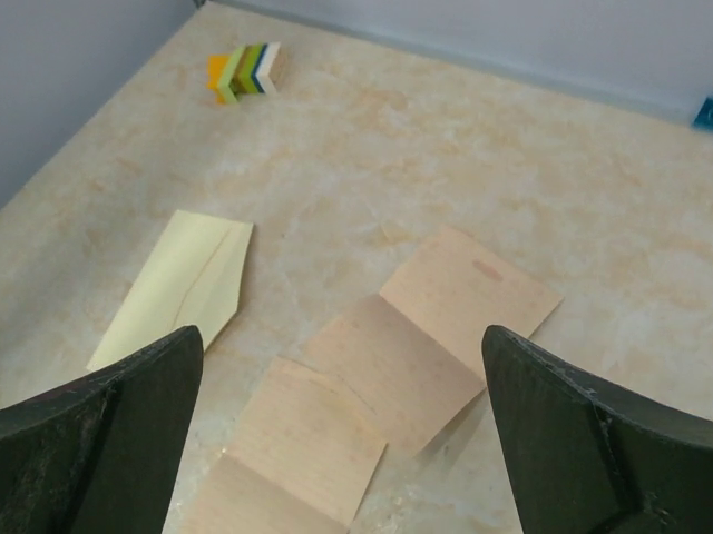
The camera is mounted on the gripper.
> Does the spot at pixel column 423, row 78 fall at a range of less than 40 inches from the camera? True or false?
true
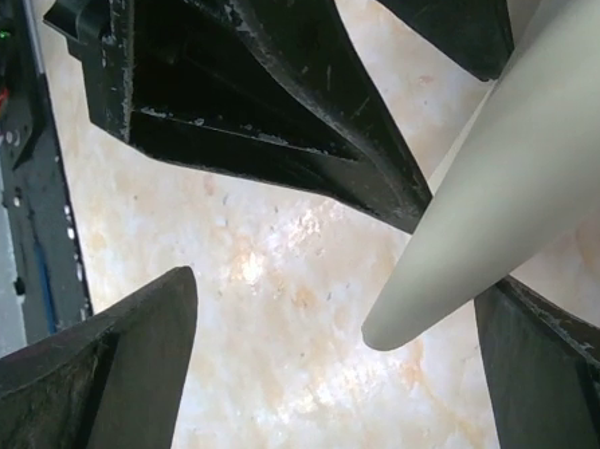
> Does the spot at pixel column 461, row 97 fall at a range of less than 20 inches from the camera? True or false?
true
